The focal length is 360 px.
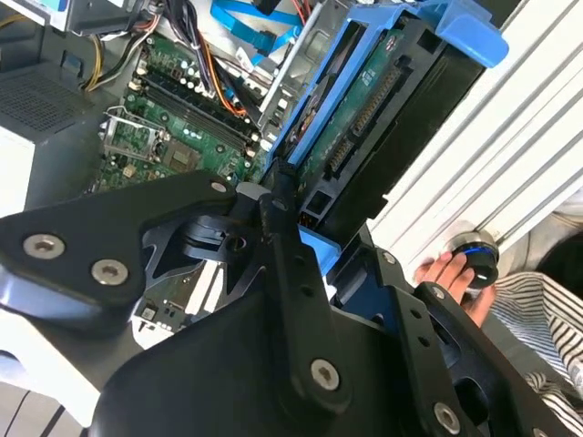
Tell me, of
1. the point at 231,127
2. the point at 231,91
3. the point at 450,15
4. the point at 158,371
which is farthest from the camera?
the point at 231,127

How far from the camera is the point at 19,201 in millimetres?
344

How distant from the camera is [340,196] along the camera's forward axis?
12.7cm

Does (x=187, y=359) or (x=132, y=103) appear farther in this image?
(x=132, y=103)

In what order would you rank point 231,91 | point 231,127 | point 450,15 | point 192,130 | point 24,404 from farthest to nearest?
1. point 24,404
2. point 192,130
3. point 231,127
4. point 231,91
5. point 450,15

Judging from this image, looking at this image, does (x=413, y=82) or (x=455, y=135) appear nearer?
(x=413, y=82)

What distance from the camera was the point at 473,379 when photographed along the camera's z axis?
0.096 m

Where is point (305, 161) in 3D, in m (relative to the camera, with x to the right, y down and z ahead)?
(0.006, -0.023, 0.152)

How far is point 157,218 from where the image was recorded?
0.291 ft

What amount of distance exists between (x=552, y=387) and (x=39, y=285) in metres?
0.808

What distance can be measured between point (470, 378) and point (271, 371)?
0.200ft

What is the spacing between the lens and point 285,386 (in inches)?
2.49

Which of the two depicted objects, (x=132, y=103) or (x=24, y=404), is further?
(x=24, y=404)

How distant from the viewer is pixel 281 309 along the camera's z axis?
0.076m

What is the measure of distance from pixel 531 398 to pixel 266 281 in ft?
0.235

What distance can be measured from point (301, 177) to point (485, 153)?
0.378 meters

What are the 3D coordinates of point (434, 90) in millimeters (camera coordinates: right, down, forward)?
(43, -37, 107)

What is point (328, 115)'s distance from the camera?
142 mm

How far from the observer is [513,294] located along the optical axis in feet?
2.473

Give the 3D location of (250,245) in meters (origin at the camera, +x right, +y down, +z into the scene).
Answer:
(-0.012, 0.009, 0.112)

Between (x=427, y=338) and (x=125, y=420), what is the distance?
6.9 centimetres

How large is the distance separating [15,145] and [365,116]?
0.330 metres

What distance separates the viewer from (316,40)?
26.0 centimetres
